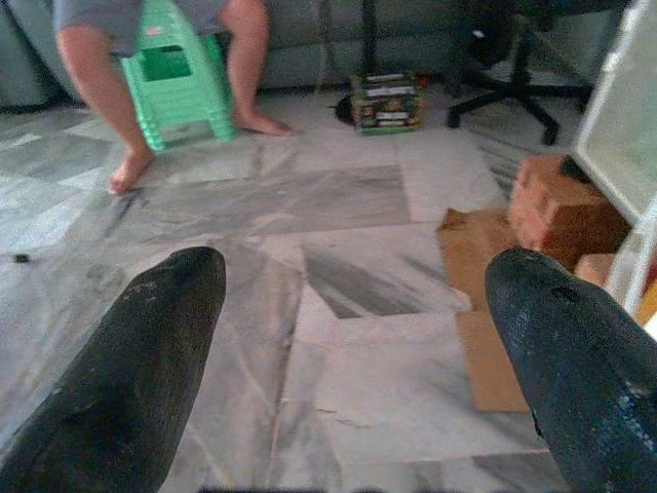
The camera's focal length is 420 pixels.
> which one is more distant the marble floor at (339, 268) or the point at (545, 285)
The marble floor at (339, 268)
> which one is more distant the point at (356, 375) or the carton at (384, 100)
The carton at (384, 100)
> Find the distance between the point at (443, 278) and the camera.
100.7 cm
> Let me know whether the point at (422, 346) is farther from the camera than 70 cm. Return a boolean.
True
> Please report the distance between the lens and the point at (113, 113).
126.9 cm
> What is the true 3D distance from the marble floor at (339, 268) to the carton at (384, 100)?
68.3 cm
